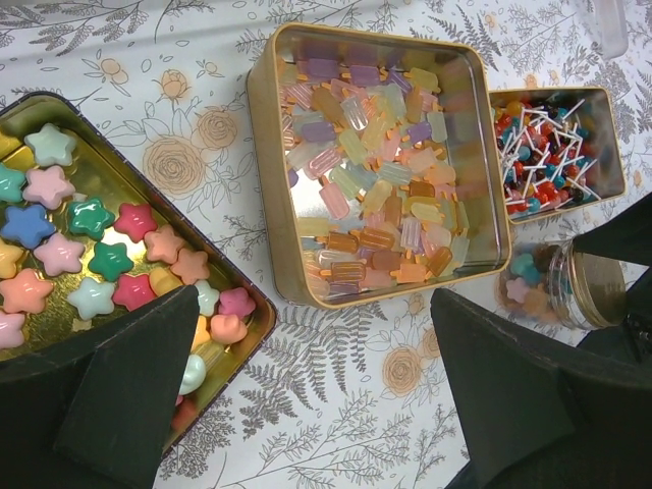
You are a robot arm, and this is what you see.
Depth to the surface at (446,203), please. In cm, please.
I'd estimate 34.5 cm.

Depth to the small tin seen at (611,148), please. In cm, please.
I'd estimate 41.7 cm.

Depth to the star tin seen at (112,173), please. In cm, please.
I'd estimate 23.9 cm.

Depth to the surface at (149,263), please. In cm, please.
I'd estimate 24.1 cm.

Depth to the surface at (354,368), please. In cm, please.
I'd estimate 31.2 cm.

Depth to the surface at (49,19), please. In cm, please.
I'd estimate 23.7 cm.

